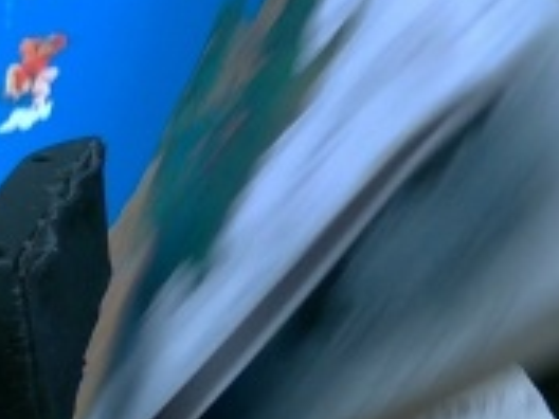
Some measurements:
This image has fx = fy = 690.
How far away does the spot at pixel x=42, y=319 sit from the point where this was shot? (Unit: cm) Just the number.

8.1

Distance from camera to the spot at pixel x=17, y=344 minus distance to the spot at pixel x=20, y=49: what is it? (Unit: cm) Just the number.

-11.8

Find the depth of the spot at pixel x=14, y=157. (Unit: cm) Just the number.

17.6

